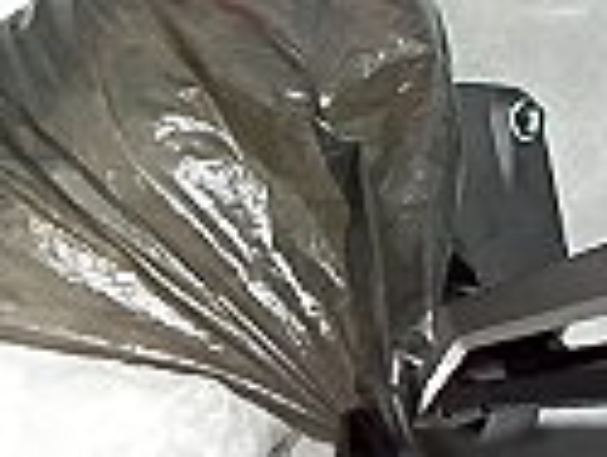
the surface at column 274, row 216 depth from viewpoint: 13.3 centimetres
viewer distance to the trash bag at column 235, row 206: 13.5 centimetres
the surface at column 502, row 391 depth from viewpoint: 26.9 centimetres
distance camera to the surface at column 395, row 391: 11.7 centimetres
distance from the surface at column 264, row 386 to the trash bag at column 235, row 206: 5.5 centimetres
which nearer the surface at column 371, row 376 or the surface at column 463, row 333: The surface at column 371, row 376
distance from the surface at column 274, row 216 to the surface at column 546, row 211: 57.6 centimetres
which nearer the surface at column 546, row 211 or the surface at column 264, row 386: The surface at column 264, row 386
